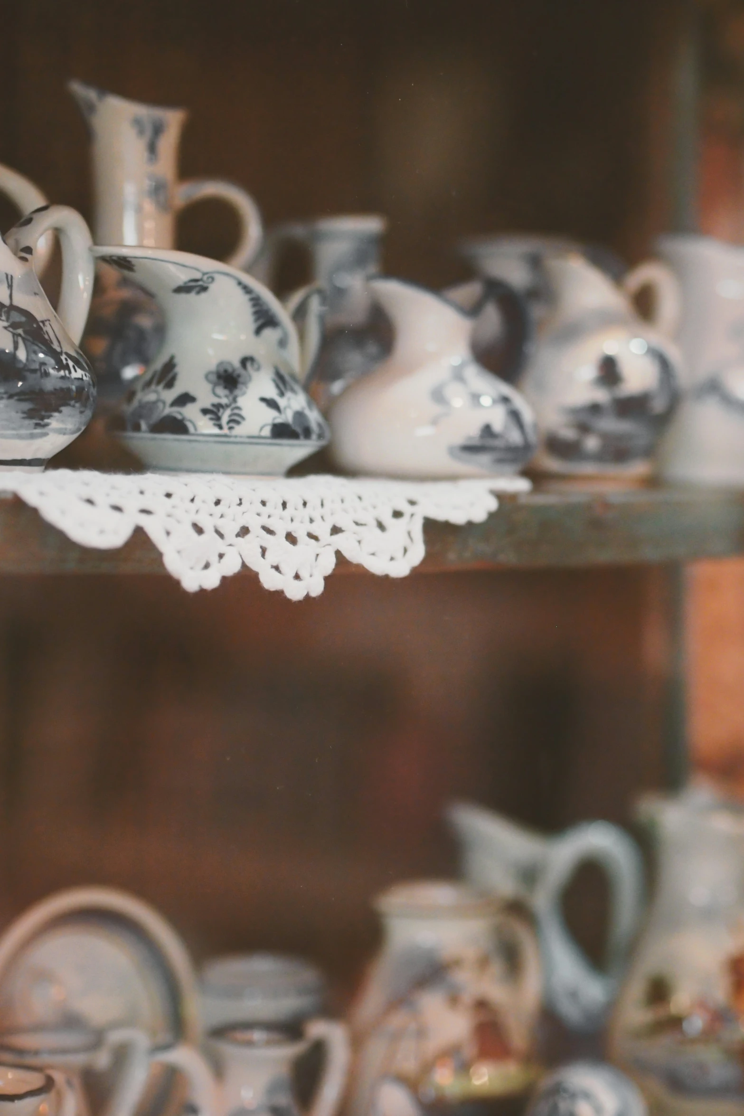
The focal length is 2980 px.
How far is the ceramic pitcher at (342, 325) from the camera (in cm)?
91.3
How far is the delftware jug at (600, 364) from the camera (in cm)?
92.9
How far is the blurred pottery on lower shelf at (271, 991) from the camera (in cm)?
89.6
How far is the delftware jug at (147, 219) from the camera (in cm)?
86.8
